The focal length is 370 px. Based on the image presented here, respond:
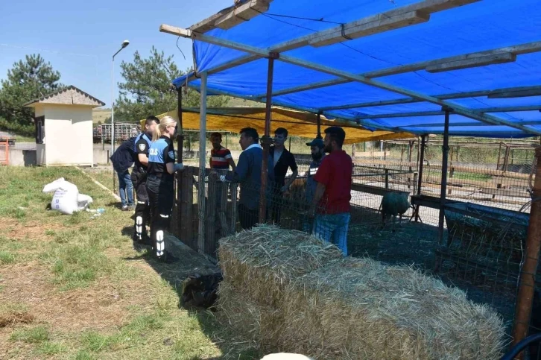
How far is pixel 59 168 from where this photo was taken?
17328 millimetres

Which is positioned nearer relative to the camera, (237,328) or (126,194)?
(237,328)

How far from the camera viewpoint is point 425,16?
2613 millimetres

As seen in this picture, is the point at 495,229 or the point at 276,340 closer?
the point at 276,340

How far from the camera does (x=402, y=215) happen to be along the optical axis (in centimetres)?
884

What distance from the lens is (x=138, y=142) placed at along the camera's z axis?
6.36m

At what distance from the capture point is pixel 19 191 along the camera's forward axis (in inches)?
426

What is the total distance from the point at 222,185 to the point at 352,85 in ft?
8.20

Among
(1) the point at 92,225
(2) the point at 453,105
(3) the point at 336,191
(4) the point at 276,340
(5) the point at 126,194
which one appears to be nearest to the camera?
(4) the point at 276,340

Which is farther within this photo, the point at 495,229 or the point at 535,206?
the point at 495,229

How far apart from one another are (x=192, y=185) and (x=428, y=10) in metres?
4.52

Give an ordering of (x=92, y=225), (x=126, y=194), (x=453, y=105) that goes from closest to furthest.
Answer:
(x=453, y=105), (x=92, y=225), (x=126, y=194)

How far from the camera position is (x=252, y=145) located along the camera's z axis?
5137 millimetres

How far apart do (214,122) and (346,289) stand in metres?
7.90

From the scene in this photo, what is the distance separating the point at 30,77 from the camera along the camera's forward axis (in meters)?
40.9

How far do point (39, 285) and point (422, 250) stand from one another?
6368 mm

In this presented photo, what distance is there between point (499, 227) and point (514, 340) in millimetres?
2997

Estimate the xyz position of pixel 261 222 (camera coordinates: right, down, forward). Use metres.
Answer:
(-0.10, 0.48, 4.25)

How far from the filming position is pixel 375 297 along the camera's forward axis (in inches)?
97.7

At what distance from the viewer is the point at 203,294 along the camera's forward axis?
4.09m

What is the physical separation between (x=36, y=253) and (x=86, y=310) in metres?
2.26

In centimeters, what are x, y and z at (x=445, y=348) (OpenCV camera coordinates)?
(100, 96, 214)

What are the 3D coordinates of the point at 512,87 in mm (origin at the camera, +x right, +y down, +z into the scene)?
(3150, -1204, 4867)
